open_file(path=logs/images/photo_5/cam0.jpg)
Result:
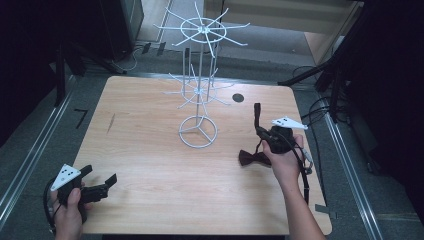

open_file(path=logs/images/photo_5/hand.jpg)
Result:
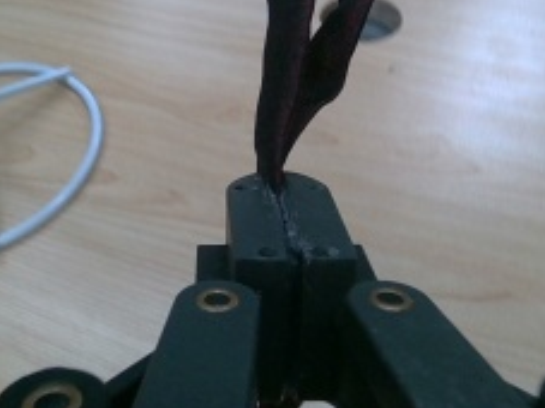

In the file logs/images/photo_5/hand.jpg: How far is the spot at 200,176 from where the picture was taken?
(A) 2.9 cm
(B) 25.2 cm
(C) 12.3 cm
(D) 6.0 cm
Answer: (B)
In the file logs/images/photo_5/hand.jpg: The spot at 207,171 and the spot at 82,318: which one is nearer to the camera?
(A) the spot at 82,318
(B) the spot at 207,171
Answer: (A)
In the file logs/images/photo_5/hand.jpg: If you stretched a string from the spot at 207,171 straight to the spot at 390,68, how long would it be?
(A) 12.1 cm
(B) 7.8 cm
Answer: (A)
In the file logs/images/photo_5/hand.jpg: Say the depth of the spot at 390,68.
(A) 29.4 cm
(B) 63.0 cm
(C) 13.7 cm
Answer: (A)
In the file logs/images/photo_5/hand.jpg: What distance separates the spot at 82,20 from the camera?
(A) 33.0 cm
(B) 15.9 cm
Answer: (A)
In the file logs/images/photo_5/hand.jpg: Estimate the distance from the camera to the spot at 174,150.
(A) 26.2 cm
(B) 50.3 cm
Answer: (A)
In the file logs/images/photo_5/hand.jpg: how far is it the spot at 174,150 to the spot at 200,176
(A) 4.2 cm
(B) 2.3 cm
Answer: (B)
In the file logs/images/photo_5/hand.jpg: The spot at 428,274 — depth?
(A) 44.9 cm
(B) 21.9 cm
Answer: (B)
